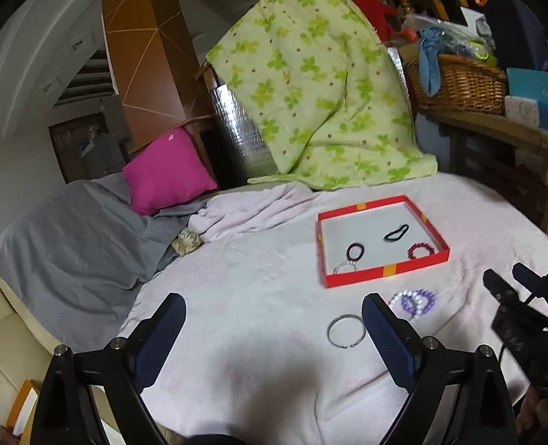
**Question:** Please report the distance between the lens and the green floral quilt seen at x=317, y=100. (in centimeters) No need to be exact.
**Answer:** 93 cm

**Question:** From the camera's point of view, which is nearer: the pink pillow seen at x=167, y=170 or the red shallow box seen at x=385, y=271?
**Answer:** The red shallow box

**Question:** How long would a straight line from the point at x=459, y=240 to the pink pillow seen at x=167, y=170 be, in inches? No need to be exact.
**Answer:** 42 in

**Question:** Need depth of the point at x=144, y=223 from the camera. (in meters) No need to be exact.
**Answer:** 0.79 m

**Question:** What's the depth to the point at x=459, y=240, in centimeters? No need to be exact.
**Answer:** 39 cm

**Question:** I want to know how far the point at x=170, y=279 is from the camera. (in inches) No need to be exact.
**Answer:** 25 in

